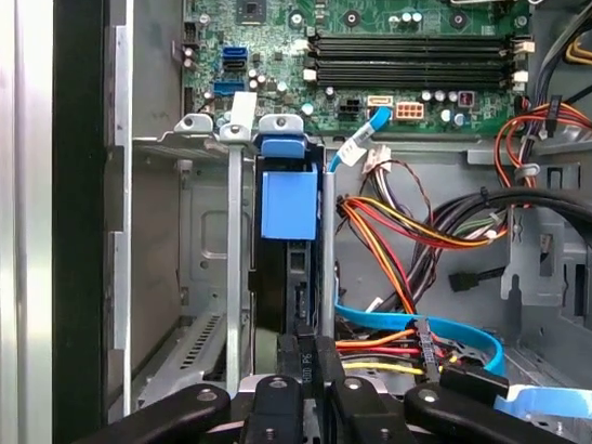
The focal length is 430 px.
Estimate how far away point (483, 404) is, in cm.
10.0
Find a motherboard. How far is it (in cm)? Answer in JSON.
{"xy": [332, 21], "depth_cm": 30.5}
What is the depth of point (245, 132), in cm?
16.6
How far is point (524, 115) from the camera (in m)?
0.277
